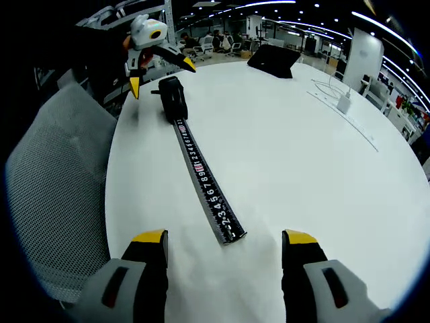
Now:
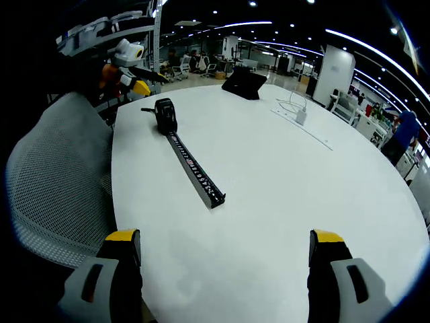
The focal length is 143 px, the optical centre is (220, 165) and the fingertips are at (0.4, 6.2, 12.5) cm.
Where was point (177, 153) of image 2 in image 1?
[181, 146]
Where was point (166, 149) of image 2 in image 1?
[172, 140]
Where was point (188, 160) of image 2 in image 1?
[192, 154]
